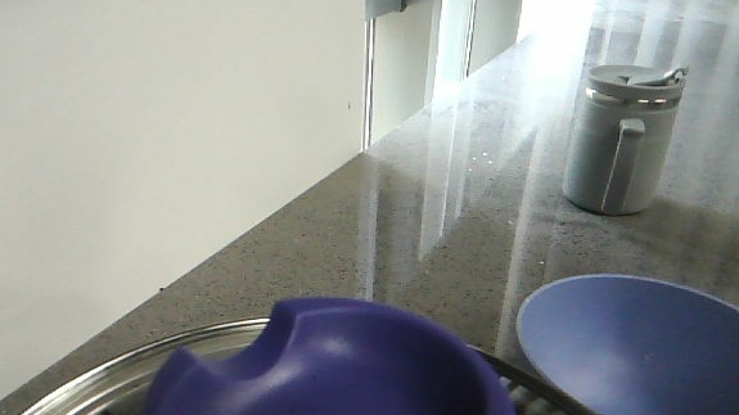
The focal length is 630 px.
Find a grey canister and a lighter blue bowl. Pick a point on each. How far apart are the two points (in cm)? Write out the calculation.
Grey canister: pixel (623, 129), depth ~ 56.0 cm
Lighter blue bowl: pixel (643, 348), depth ~ 39.6 cm
Offset in the image plane ~ 18.3 cm
Depth offset = 56.0 - 39.6 = 16.4 cm
Distance = sqrt(offset in the image plane**2 + depth offset**2) = sqrt(18.3**2 + 16.4**2) = 24.6 cm
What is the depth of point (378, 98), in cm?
157.7
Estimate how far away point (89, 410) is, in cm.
17.6
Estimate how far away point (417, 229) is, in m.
0.590
